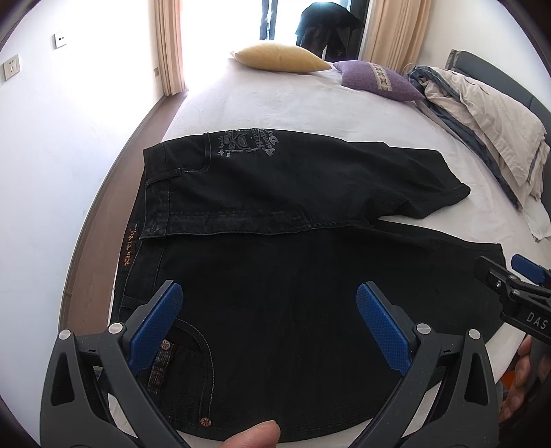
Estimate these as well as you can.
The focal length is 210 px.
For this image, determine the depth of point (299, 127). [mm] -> roughly 504 millimetres
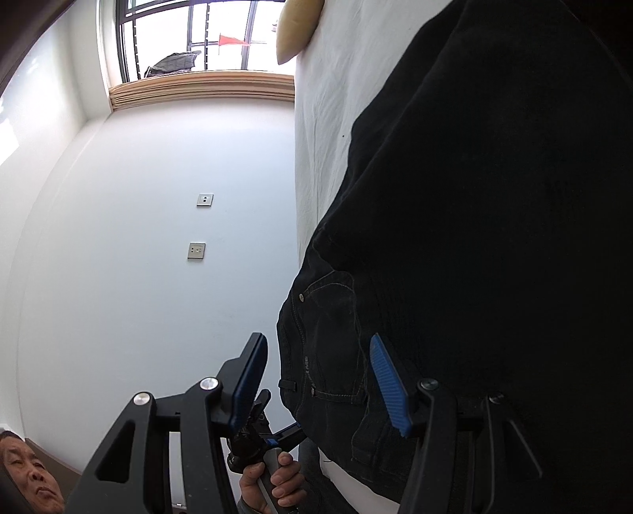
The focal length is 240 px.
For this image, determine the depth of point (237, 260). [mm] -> roughly 1376 millimetres
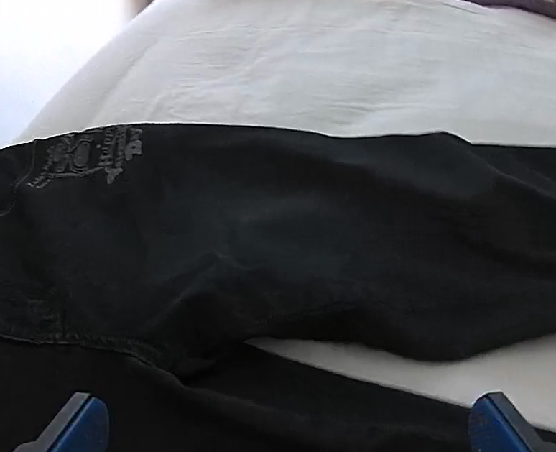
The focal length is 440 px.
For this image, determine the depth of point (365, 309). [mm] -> roughly 244 millimetres
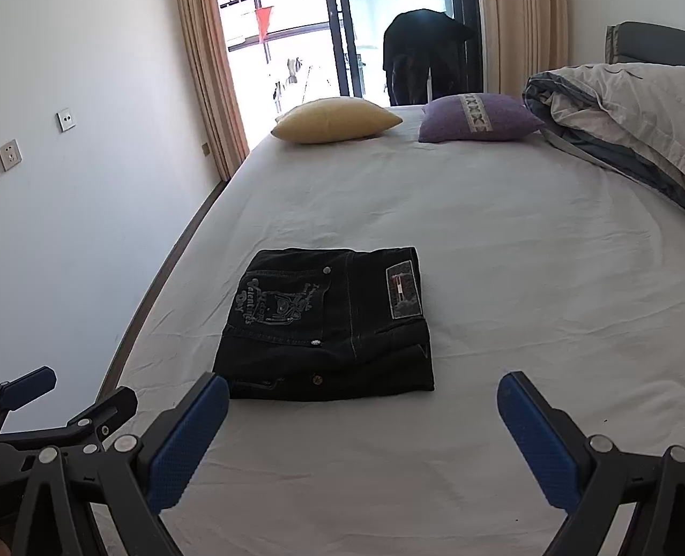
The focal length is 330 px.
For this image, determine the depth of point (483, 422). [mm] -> roughly 306 millimetres
